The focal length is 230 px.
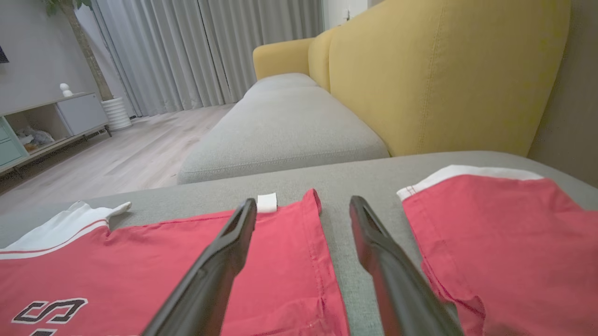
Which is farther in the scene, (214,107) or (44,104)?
(214,107)

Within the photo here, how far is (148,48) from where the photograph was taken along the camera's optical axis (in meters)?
3.02

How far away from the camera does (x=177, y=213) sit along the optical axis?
12.01 inches

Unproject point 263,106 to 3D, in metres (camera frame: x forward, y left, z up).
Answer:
(0.966, 0.150, 0.339)

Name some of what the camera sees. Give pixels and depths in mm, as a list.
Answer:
- low cabinet [42, 122]: 1959 mm

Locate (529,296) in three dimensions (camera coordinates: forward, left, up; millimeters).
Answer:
(138, -145, -69)

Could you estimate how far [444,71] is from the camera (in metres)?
0.43

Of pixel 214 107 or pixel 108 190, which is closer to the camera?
pixel 108 190

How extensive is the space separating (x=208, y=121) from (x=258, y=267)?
2.69 meters

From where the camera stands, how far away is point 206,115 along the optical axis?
2841 millimetres

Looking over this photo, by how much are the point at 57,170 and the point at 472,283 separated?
8.605 feet

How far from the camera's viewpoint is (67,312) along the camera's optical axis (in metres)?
0.19

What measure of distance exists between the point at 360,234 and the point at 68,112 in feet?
9.71

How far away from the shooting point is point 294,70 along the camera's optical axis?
2.51m

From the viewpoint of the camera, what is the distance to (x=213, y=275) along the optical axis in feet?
0.23

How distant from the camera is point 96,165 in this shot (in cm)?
174.2

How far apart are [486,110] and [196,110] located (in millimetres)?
3441

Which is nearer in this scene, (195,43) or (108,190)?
(108,190)
